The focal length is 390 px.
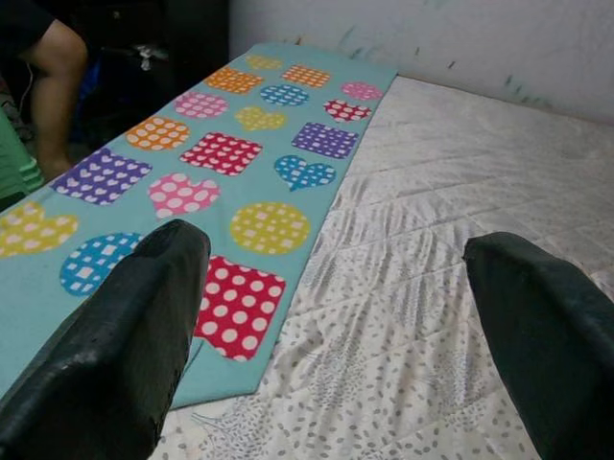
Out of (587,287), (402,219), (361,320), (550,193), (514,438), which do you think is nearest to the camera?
(587,287)

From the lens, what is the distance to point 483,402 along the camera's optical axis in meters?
0.462

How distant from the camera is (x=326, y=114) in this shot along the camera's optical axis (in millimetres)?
1001

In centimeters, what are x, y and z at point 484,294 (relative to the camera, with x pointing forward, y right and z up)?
(9.7, 4.3, -1.7)

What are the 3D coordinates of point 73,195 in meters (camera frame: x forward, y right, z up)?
(0.656, -0.391, 0.053)

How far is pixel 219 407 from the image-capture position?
1.396 feet

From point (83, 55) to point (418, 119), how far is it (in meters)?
0.918

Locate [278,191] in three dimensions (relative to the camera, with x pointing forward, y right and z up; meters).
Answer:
(0.733, -0.054, 0.066)

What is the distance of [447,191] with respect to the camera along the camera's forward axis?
0.806 m

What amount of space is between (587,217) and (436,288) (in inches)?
17.33

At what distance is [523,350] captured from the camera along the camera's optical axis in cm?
7.8

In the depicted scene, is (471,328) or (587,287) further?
(471,328)

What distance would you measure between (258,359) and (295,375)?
48 millimetres

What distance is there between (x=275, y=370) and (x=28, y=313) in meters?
0.307

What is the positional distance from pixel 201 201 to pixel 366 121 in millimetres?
518

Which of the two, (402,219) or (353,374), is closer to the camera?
(353,374)

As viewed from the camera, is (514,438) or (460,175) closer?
(514,438)

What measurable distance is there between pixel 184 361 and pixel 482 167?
934 millimetres

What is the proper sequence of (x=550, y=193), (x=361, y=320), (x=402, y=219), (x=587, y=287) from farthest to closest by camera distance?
(x=550, y=193) → (x=402, y=219) → (x=361, y=320) → (x=587, y=287)

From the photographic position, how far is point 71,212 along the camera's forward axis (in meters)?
0.625

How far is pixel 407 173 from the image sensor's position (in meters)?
0.837

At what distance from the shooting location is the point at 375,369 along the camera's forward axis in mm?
479

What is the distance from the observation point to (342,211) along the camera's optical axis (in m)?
0.709
